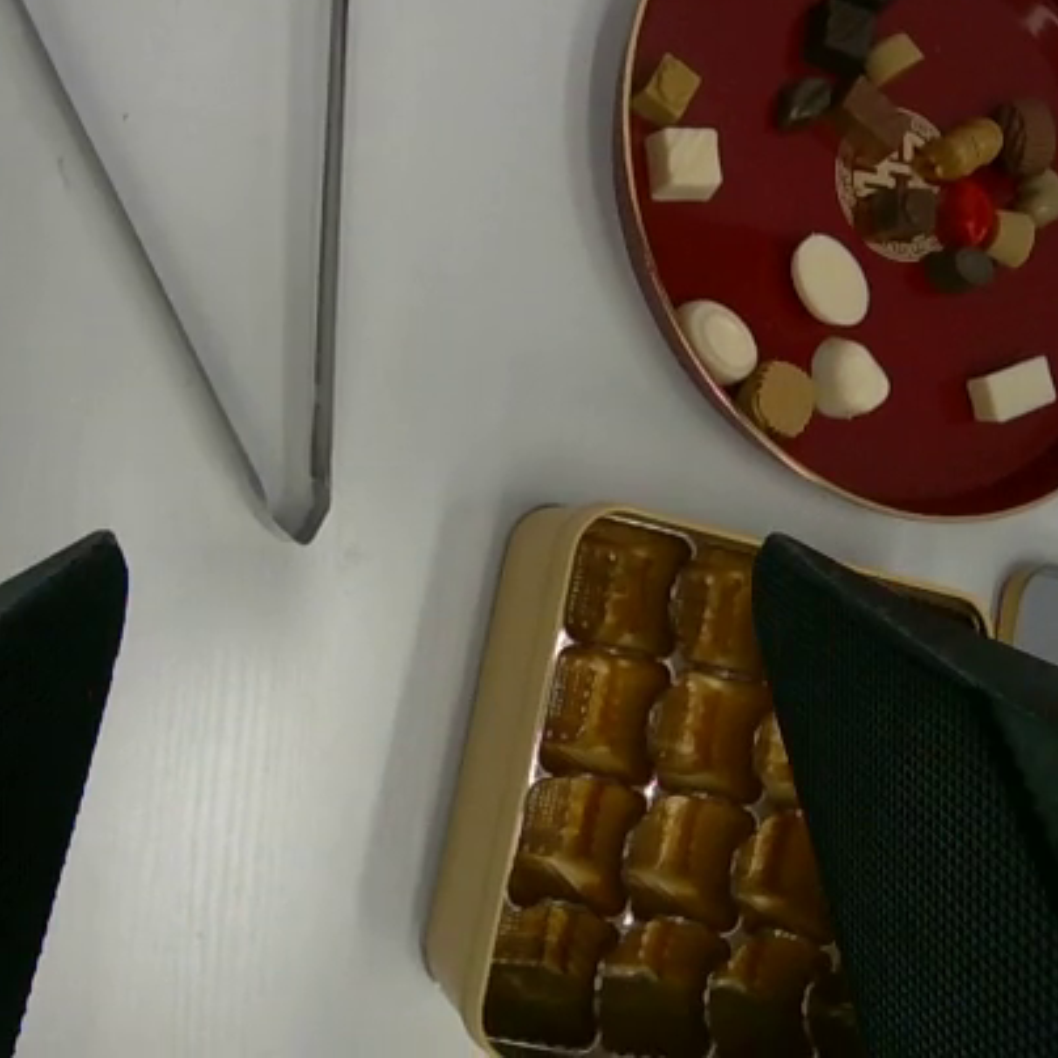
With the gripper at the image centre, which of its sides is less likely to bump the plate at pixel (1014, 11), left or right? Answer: left
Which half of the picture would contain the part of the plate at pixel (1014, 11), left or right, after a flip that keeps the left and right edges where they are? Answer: right
